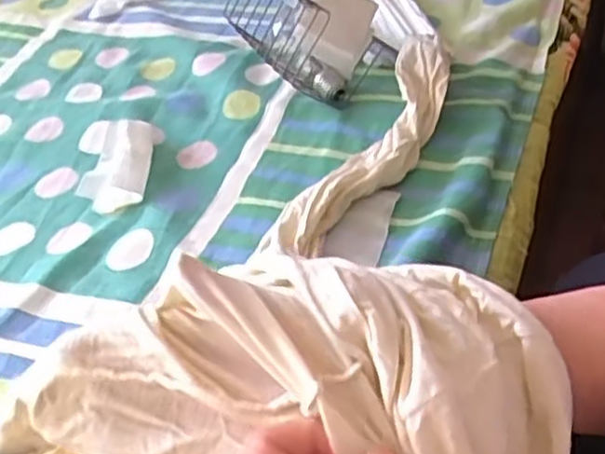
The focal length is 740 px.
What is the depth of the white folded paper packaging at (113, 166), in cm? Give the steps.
Opposite edges: (114, 120), (114, 212)
True size ≈ 7.5 cm
Size in pixels = 212 - 120 = 92 px
Depth = focal length × true size / size in pixels = 740 × 7.5 / 92 = 60.3 cm
